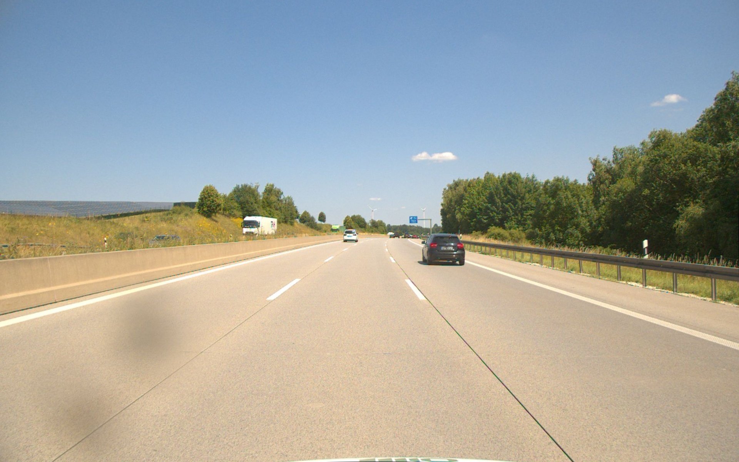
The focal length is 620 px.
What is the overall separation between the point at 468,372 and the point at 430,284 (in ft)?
38.4

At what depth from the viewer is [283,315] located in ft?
36.6

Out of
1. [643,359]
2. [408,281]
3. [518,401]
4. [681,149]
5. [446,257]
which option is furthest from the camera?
[681,149]

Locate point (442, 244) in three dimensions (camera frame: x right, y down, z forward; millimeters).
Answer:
(2993, 736, 27630)

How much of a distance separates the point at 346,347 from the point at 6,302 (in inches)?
269

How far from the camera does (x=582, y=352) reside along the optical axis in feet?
26.1

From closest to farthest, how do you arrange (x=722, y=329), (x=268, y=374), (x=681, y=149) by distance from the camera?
(x=268, y=374) < (x=722, y=329) < (x=681, y=149)

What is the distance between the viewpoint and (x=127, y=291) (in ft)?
49.8

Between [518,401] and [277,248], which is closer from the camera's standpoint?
[518,401]

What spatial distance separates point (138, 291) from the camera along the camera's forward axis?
15.3 m

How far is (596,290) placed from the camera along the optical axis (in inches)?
664

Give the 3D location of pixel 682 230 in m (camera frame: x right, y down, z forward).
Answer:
(19.39, 0.18, 39.29)

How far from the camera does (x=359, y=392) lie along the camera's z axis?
19.5ft

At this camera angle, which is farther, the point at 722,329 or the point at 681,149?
the point at 681,149

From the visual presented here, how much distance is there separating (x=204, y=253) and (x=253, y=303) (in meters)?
12.6

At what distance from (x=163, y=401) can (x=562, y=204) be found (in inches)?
1906

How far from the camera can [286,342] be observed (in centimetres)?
853

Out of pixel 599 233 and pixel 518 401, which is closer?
pixel 518 401

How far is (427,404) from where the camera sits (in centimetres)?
555

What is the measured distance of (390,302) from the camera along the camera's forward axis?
1340 centimetres

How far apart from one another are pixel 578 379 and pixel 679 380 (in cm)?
108

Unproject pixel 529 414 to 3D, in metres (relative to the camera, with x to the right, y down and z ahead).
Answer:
(1.29, 1.50, 5.22)

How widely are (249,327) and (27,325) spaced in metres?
3.49
